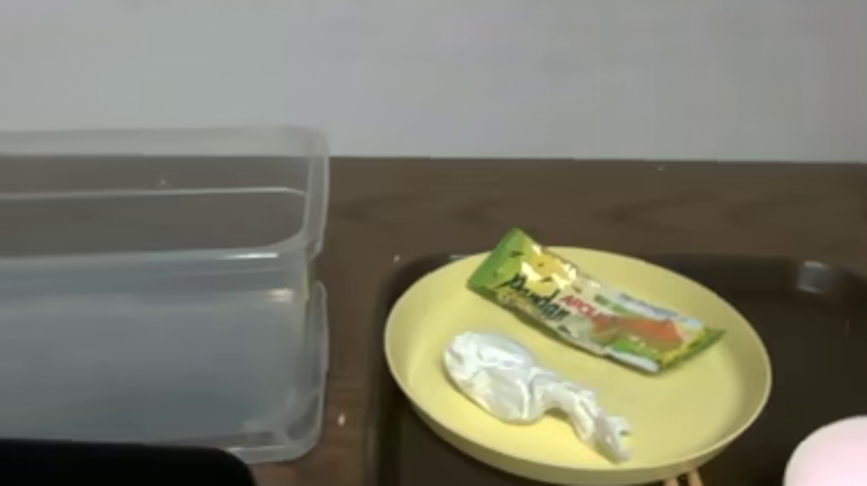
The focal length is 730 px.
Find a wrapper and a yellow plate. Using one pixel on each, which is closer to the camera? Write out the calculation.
Wrapper: at (594, 307), depth ≈ 40.2 cm
Yellow plate: at (697, 402), depth ≈ 35.1 cm
Compare the depths: 35.1 < 40.2
Closer: yellow plate
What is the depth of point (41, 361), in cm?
37.1
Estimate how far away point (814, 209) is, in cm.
54.8
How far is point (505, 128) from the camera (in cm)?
59.9
